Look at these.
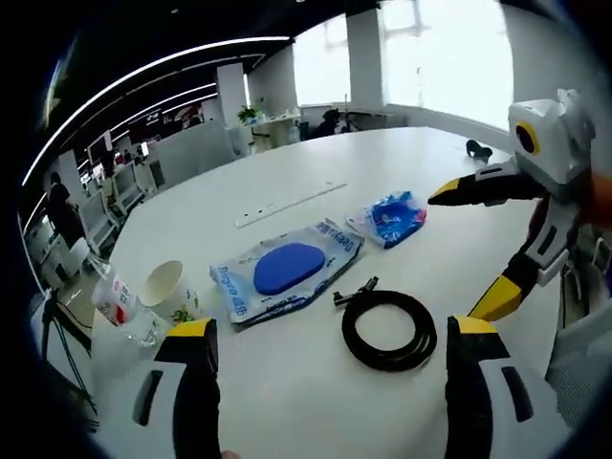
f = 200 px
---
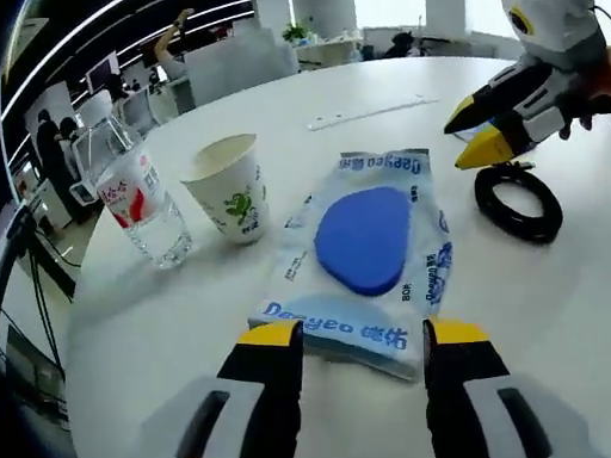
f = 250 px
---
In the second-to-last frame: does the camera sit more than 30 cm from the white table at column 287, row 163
yes
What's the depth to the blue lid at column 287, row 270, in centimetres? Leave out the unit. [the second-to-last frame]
27.8
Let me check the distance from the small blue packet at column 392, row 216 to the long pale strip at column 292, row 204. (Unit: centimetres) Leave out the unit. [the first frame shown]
22.2
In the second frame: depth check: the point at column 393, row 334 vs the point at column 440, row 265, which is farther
point at column 440, row 265
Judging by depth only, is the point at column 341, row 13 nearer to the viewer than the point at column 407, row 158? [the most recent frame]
no
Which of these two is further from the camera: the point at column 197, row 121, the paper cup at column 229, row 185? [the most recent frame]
point at column 197, row 121
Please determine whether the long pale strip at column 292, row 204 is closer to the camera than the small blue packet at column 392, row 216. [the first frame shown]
no
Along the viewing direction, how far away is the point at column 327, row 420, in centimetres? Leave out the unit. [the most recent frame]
11.5
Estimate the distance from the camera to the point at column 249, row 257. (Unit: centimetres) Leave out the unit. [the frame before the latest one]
29.9
